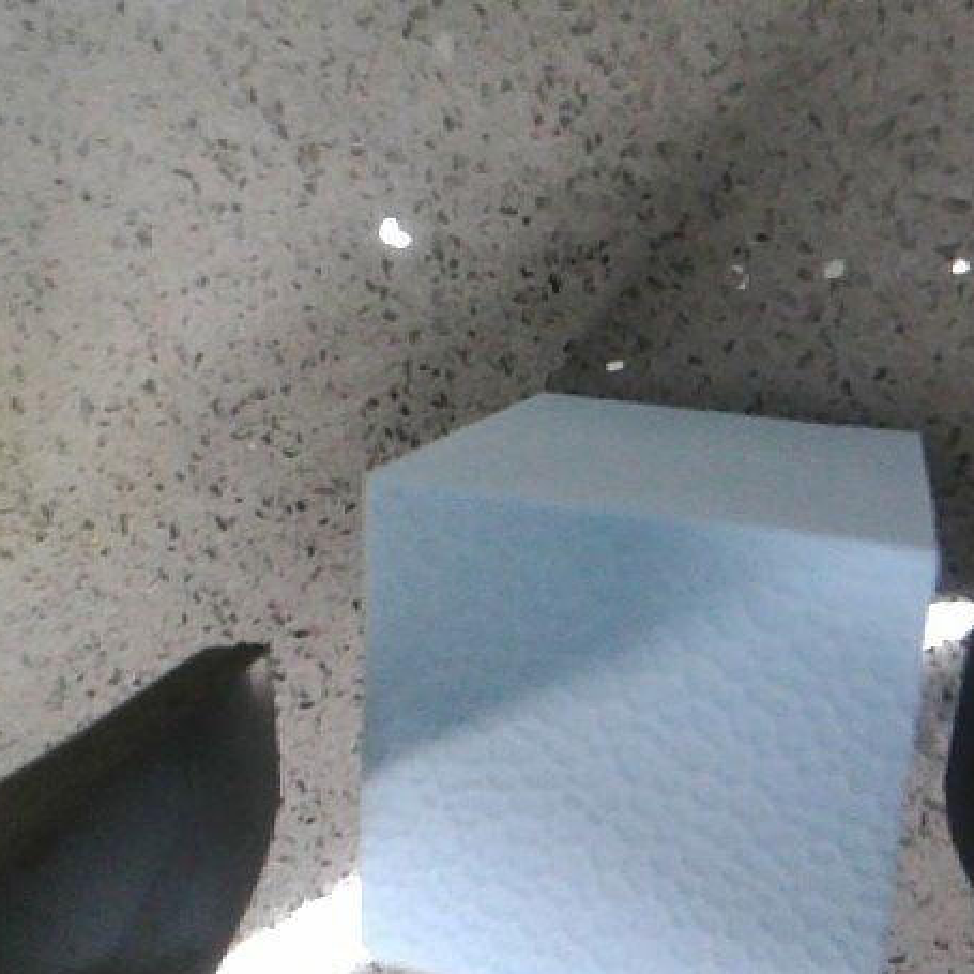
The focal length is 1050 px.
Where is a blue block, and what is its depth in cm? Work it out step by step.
Pixel: (645, 615)
Edge pixels: (368, 686), (911, 745)
Apparent span = sqrt((911 - 368)^2 + (745 - 686)^2) = 546 px
True span ≈ 5.8 cm
Distance = focal length * true span / apparent span = 1050 * 5.8 / 546 = 11.2 cm
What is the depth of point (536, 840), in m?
0.12
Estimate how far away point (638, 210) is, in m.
0.16
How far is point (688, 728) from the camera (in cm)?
10.8
